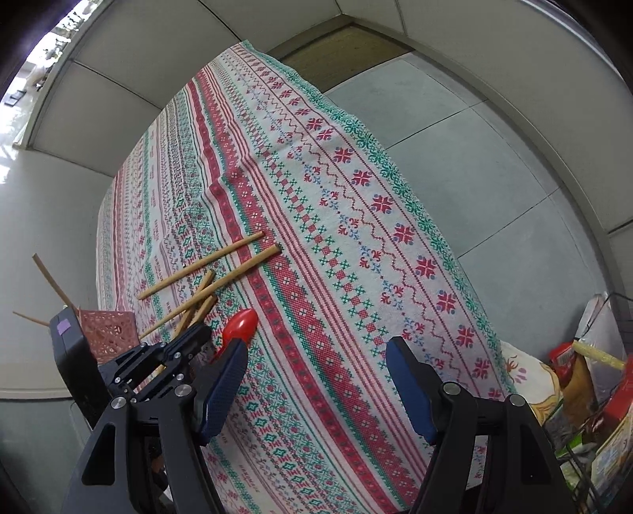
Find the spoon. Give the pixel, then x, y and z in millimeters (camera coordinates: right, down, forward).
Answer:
[239, 322], at (-70, 40, 208)

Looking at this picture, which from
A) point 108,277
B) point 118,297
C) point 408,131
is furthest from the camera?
point 408,131

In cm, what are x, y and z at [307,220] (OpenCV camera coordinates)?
(-0.9, -4.7, 19.9)

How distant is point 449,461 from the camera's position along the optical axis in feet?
0.140

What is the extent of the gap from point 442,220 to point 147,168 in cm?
60.6

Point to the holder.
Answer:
[107,332]

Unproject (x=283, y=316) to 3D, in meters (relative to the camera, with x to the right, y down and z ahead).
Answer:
(-0.029, 0.033, 0.201)

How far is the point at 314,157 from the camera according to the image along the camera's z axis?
197 mm

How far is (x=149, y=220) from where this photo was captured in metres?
0.317

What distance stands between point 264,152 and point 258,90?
13.5cm

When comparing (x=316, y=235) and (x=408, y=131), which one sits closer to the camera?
(x=316, y=235)

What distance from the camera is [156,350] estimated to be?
192mm

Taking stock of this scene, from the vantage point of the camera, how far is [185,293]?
252 mm

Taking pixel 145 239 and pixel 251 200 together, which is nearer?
pixel 251 200

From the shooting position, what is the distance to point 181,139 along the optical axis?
315 millimetres

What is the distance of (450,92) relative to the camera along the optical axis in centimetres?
44.6

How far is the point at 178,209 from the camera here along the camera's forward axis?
0.282m

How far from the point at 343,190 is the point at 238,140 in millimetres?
163

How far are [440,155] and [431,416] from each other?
56.5 cm
